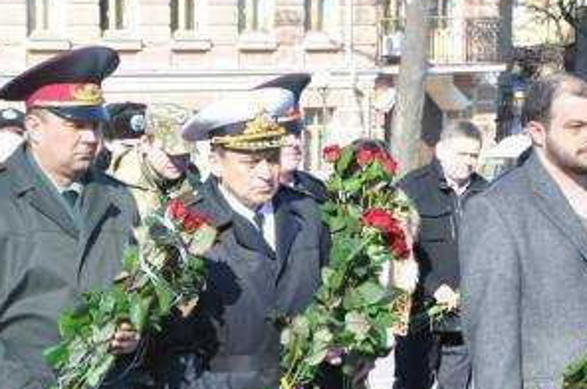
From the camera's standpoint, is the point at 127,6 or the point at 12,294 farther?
the point at 127,6

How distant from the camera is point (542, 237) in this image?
596cm

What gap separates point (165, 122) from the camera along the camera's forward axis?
867 cm

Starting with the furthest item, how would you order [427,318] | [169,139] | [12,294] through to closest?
[427,318], [169,139], [12,294]

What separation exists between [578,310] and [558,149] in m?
0.56

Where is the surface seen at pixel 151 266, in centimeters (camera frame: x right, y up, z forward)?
(-44, -22, 547)

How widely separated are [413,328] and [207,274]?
15.8ft

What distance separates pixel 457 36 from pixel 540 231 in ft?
125

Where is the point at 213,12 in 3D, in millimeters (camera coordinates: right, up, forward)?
(-1737, 3915, 38308)

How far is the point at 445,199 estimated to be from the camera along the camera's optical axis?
10.6 m

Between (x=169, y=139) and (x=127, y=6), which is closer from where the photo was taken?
(x=169, y=139)

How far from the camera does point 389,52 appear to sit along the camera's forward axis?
4168 cm

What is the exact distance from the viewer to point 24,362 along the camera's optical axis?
220 inches

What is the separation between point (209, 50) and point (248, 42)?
3.41 ft

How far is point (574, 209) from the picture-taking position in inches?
238

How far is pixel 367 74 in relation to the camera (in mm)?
41118

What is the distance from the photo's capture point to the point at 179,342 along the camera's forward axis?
6010 millimetres

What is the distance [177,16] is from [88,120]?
107 ft

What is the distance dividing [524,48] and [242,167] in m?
47.1

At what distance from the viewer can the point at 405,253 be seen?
20.8 ft

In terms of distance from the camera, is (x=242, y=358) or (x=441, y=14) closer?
(x=242, y=358)

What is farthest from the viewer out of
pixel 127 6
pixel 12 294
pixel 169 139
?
pixel 127 6

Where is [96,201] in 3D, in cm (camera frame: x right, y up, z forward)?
(-65, -2, 576)
